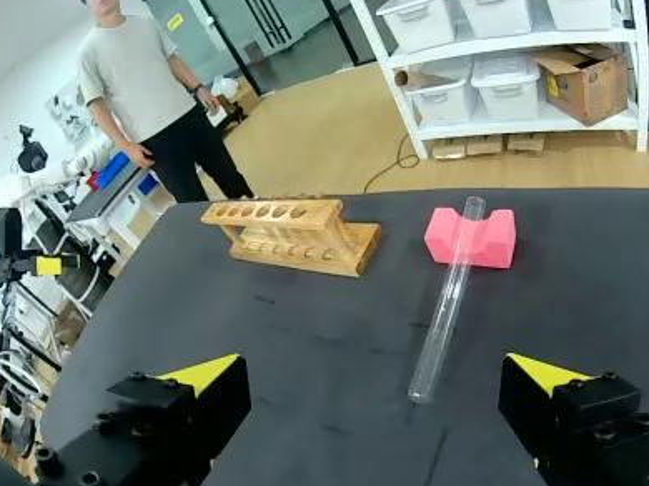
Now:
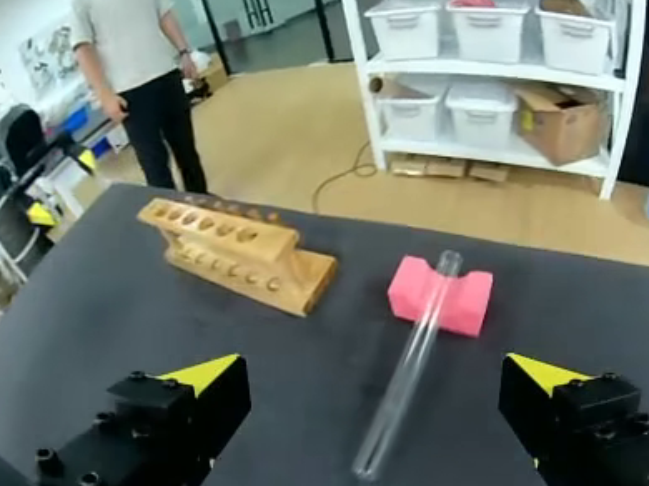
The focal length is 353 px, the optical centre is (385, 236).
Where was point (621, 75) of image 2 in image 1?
[631, 25]
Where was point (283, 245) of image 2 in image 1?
[330, 213]
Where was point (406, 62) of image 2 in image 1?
[426, 51]
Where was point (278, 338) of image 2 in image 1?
[337, 299]
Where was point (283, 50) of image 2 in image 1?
[307, 62]
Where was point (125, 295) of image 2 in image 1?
[196, 293]
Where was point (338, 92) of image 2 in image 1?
[368, 92]
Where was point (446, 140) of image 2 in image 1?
[480, 119]
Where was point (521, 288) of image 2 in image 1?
[545, 223]
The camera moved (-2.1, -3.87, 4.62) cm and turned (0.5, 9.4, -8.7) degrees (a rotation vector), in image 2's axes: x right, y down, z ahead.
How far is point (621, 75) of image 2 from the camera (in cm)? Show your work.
Match in image 1: (631, 25)
Lens distortion: too large to triangulate
Depth by eye ≈ 107.5 cm
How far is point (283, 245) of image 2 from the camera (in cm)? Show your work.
Match in image 1: (330, 213)
Lens distortion: small
Without the rotation = (330, 213) rotated by (-0.5, -9.4, 8.7) degrees = (273, 202)
Disparity in y = 202 - 245 = -43 px
Pixels from centre = 202 - 236 = -34 px
Depth = (focal length · move down - pixels from centre · move ahead) / disparity = (353 · (-3.87) - (-34) · 4.62) / (-43) = (-1366.11 - (-157.08)) / (-43) = -1209.03 / (-43) = 28.1 cm
